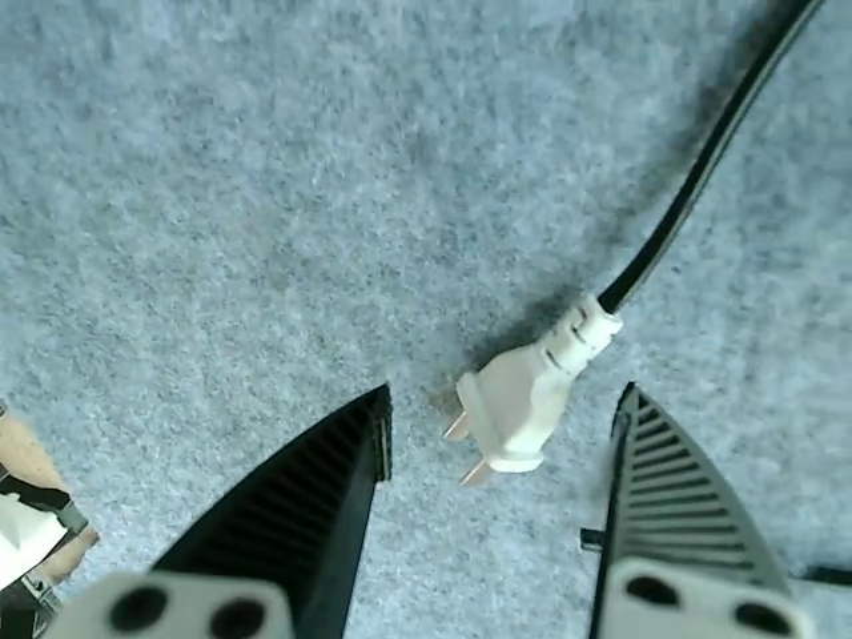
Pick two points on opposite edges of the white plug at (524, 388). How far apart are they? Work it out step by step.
Actual size ≈ 2.0 cm
Opposite edges: (485, 365), (563, 411)
Size in the image = √((563 − 485)² + (411 − 365)²) = 91 px
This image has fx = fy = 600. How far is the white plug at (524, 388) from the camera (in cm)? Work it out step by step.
Distance from the camera = focal length × actual size / size in the image = 600 × 2.0 / 91 = 13.2 cm
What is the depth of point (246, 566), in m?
0.083
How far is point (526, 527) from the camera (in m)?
0.161
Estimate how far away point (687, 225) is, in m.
0.111
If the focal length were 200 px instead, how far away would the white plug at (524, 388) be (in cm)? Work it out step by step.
Distance from the camera = focal length × actual size / size in the image = 200 × 2.0 / 91 = 4.4 cm
